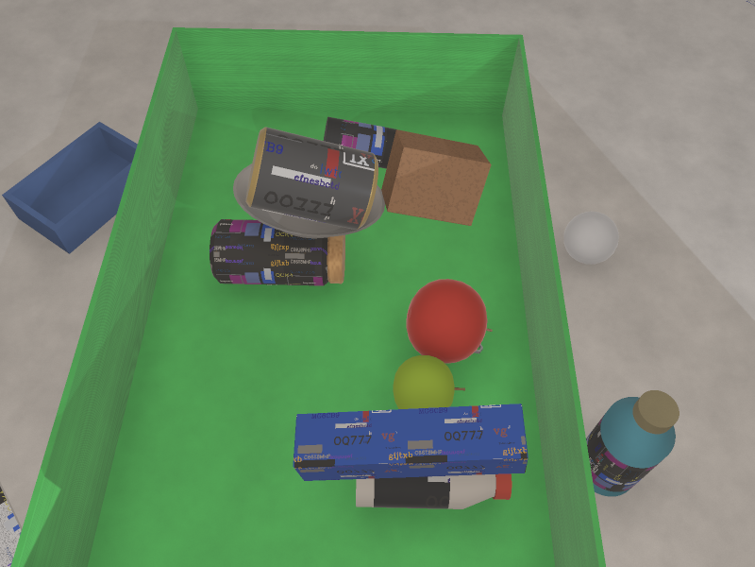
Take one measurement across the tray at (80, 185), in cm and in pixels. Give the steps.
Physical size ≈ 9.8 cm
Edge pixels: (56, 153), (107, 220)
Size in the image = √((107 - 56)² + (220 - 153)²) = 84 px
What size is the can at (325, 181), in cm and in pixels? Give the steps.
Physical size ≈ 11.0 cm
Edge pixels: (252, 165), (375, 193)
Size in the image = √((375 - 252)² + (193 - 165)²) = 126 px
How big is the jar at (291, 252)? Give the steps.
Physical size ≈ 13.4 cm
Edge pixels: (209, 251), (344, 254)
Size in the image = √((344 - 209)² + (254 - 251)²) = 135 px
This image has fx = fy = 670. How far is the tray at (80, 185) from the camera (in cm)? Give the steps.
Depth = focal length · physical size / size in the image = 670 · 9.8 / 84 = 78.2 cm
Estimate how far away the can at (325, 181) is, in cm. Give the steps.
Depth = focal length · physical size / size in the image = 670 · 11.0 / 126 = 58.5 cm
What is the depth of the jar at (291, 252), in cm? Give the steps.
Depth = focal length · physical size / size in the image = 670 · 13.4 / 135 = 66.5 cm
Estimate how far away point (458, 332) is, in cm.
60.4
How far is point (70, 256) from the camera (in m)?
0.734
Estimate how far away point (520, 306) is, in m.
0.700
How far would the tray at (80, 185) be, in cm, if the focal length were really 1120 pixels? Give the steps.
Depth = focal length · physical size / size in the image = 1120 · 9.8 / 84 = 130.7 cm
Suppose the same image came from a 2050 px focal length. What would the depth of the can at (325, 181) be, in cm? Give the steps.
Depth = focal length · physical size / size in the image = 2050 · 11.0 / 126 = 179.0 cm
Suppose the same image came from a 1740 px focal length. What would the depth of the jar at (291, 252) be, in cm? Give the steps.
Depth = focal length · physical size / size in the image = 1740 · 13.4 / 135 = 172.7 cm
